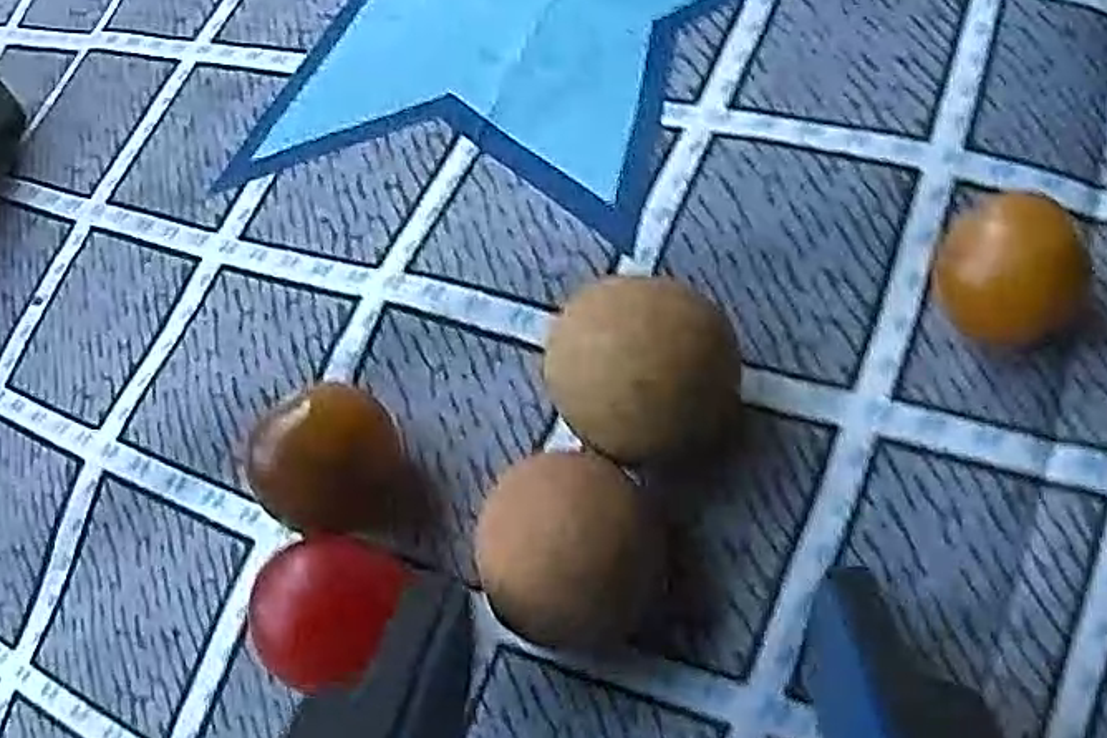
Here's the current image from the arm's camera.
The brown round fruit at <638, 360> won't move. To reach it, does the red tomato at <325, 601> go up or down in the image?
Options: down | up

up

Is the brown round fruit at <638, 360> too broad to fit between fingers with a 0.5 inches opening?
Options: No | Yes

Yes

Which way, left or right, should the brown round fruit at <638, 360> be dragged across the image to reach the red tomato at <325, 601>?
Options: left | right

left

